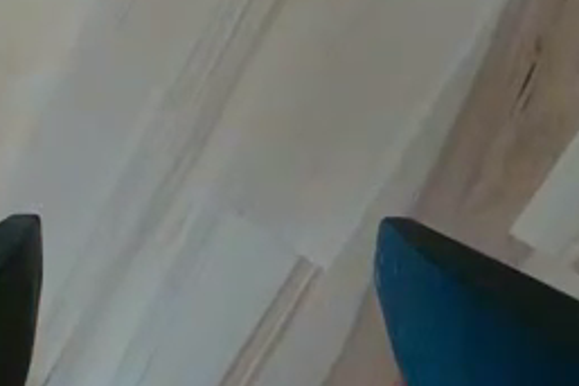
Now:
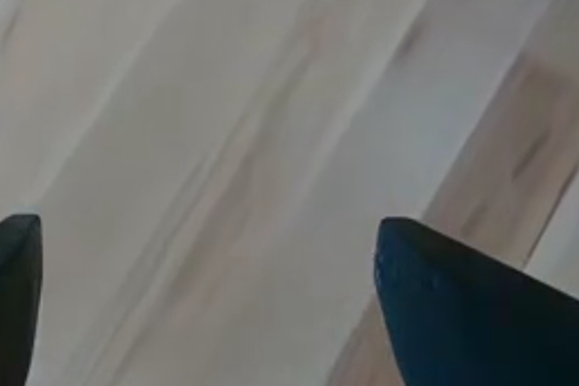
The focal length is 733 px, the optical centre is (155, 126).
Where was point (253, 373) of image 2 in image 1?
[423, 2]
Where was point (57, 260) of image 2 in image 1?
out of view
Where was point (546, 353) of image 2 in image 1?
on the gripper
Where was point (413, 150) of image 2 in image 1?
out of view
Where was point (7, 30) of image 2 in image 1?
out of view
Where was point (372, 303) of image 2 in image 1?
out of view
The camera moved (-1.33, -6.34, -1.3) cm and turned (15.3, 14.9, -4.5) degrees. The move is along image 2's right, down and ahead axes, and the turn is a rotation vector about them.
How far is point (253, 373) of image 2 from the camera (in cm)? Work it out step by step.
Same point in image 1: (423, 2)
Lens distortion: small
Corrected for the turn = (423, 2) rotated by (-15.3, -14.9, 4.5) degrees = (221, 214)
Parallax in y = 214 − 373 = -159 px
Pixels from centre = 214 − 126 = 88 px
Depth = (focal length × move down − pixels from centre × move ahead) / parallax = (733 × (-6.34) − 88 × (-1.3)) / (-159) = (-4647.22 − (-114.4)) / (-159) = -4532.82 / (-159) = 28.5 cm
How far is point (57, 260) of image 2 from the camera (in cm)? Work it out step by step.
Same point in image 1: out of view, so can't triangulate
Estimated depth ≈ 29.6 cm
